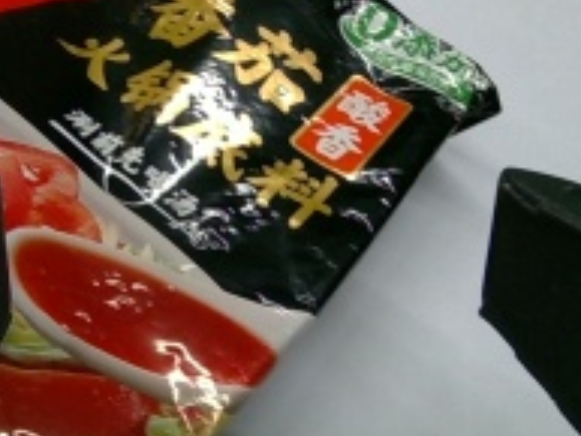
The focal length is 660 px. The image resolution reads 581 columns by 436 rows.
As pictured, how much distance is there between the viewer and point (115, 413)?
0.331 ft

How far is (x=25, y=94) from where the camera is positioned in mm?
133

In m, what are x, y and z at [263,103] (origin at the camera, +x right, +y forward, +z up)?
(-0.007, 0.154, 0.027)

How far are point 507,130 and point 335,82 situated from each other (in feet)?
0.288

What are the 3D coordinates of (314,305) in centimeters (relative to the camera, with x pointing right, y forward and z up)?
(0.4, 12.6, -1.6)

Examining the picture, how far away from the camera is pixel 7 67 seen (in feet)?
0.443

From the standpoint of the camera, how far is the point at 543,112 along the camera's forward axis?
24.1cm

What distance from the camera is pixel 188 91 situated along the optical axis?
0.150 m

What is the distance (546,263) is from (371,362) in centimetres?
7.2

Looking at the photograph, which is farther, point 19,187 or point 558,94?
point 558,94

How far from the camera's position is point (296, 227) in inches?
5.36

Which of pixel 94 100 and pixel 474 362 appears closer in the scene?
pixel 94 100

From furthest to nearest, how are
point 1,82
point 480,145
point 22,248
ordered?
point 480,145 > point 1,82 > point 22,248

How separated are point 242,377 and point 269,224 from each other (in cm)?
3.4

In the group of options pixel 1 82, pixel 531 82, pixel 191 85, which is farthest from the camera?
pixel 531 82

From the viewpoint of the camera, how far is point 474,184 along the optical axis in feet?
0.669

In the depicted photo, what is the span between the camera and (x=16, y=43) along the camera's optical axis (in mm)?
141

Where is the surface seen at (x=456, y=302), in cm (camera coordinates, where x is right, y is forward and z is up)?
(4.0, 17.3, -2.0)

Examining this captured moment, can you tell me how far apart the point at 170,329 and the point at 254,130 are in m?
0.054

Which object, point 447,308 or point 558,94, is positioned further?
point 558,94

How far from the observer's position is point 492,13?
0.279 m

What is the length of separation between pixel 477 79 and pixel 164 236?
0.096 meters

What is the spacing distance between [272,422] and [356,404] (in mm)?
20
